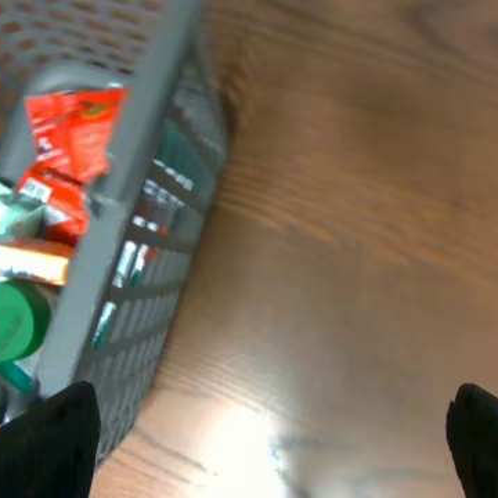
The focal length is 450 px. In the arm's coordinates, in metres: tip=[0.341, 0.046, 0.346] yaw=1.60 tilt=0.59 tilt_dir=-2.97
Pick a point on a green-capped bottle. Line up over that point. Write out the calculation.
Green-capped bottle: at (2, 321)
Spot straight below the gripper: (303, 327)
Error right in the image: about -0.234 m
Error up in the image: about 0.006 m
Image right, in the arm's axes = (cos(yaw), sin(yaw)) = (cos(1.60), sin(1.60)) = (-0.029, 1.000)
Image up, in the arm's axes = (-sin(yaw), cos(yaw)) = (-1.000, -0.029)
Move = error right * image right + error up * image up = -0.234 * (-0.029, 1.000) + 0.006 * (-1.000, -0.029) = (0.001, -0.234) m
New position = tip + move = (0.341, 0.046) + (0.001, -0.234) = (0.342, -0.188) m
Length of the move = sqrt(0.001^2 + (-0.234)^2) = 0.234 m
Lined up before moving (within 0.02 m)? 0.234 >= 0.02, so no
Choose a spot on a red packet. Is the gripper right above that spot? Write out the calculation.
Red packet: at (67, 122)
Spot straight below the gripper: (303, 327)
Error right in the image: about -0.225 m
Error up in the image: about 0.192 m
Image right, in the arm's axes = (cos(yaw), sin(yaw)) = (cos(1.60), sin(1.60)) = (-0.029, 1.000)
Image up, in the arm's axes = (-sin(yaw), cos(yaw)) = (-1.000, -0.029)
Move = error right * image right + error up * image up = -0.225 * (-0.029, 1.000) + 0.192 * (-1.000, -0.029) = (-0.185, -0.231) m
New position = tip + move = (0.341, 0.046) + (-0.185, -0.231) = (0.156, -0.185) m
Length of the move = sqrt((-0.185)^2 + (-0.231)^2) = 0.296 m
Lined up (within 0.02 m)? 0.296 >= 0.02, so no
